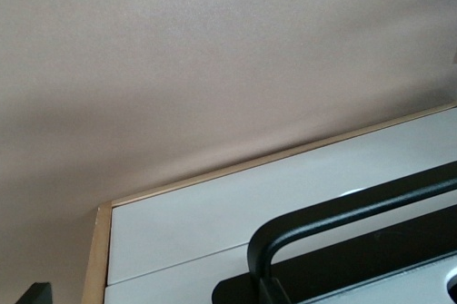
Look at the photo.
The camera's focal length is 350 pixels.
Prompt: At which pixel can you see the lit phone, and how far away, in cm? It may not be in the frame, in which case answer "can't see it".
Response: can't see it

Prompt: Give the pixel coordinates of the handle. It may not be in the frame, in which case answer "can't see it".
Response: [359, 204]

